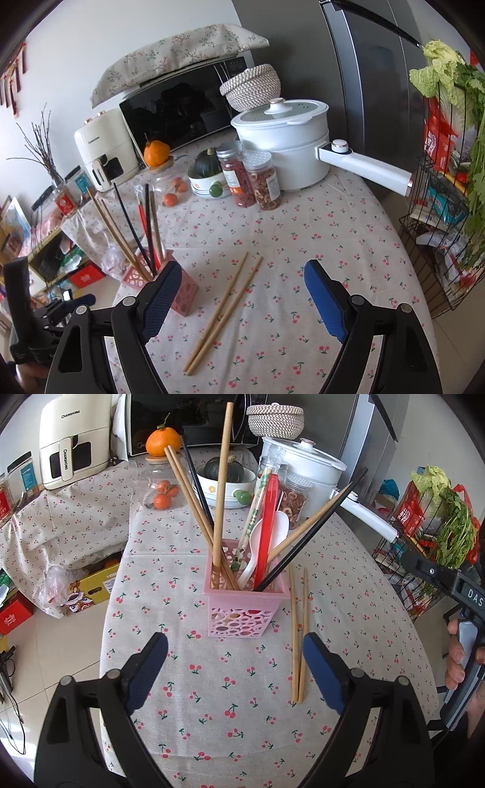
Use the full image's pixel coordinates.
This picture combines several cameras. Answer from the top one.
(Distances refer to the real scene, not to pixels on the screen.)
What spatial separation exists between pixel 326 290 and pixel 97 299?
1.139 metres

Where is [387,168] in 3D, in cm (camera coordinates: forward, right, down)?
(24.3, 24.3, -7.6)

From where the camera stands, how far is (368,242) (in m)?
0.274

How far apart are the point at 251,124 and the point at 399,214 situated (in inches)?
28.00

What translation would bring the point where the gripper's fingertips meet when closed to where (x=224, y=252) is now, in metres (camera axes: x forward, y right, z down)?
(0.227, -0.039, 0.039)

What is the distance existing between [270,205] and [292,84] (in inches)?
21.27

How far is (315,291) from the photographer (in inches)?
3.72

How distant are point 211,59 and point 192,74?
8.2cm

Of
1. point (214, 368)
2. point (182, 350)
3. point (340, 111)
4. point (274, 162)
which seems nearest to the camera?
point (214, 368)

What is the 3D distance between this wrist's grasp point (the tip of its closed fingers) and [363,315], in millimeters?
86

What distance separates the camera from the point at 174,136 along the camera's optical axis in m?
0.557

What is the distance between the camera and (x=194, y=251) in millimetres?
375

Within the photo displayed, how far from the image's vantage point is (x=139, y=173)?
630 millimetres

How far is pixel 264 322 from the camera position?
0.234m

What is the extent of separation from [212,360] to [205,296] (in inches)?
4.51

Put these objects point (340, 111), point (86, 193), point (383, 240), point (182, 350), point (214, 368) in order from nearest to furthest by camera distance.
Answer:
point (214, 368)
point (182, 350)
point (383, 240)
point (340, 111)
point (86, 193)

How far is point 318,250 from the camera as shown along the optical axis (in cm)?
30.1

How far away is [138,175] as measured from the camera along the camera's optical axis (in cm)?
62.0

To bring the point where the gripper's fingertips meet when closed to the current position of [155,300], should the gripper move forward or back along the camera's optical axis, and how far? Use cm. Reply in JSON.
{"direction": "back", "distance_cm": 5.2}

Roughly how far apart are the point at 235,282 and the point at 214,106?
1.793 ft

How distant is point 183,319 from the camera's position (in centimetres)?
26.5

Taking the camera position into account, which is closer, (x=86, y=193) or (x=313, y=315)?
(x=313, y=315)

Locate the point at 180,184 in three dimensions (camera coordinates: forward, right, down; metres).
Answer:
(0.563, -0.199, -0.093)

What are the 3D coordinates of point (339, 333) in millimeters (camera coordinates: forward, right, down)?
(60, 41, 52)

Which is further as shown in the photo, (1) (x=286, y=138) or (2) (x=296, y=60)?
(2) (x=296, y=60)

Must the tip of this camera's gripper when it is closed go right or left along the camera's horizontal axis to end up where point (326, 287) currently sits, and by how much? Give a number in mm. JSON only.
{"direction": "right", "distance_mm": 41}

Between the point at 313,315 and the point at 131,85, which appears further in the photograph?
the point at 131,85
